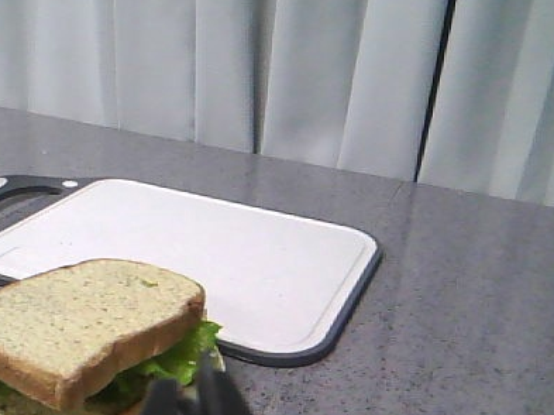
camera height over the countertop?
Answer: 265 mm
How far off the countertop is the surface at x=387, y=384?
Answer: 0 mm
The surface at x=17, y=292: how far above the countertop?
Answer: 59 mm
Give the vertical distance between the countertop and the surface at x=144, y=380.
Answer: 28 mm
